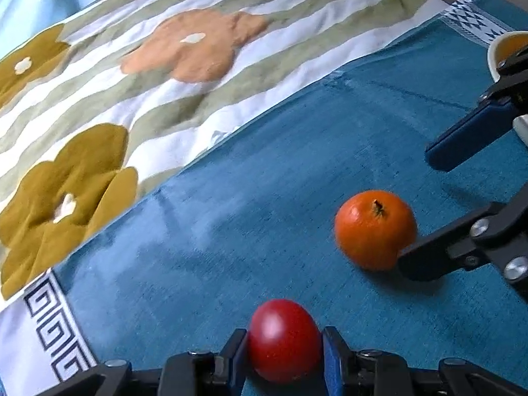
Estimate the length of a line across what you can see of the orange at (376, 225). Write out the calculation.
Real span ≈ 3.8 cm
Endpoints: (349, 259), (399, 197)
Span in the image = √((399 - 349)² + (259 - 197)²) = 80 px
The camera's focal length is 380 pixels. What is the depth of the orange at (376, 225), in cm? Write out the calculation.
Distance = focal length · real span / span in the image = 380 · 3.8 / 80 = 18.1 cm
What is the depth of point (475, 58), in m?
0.279
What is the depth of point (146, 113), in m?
0.546
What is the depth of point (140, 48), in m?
0.650
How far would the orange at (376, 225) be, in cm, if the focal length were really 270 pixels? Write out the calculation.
Distance = focal length · real span / span in the image = 270 · 3.8 / 80 = 12.8 cm
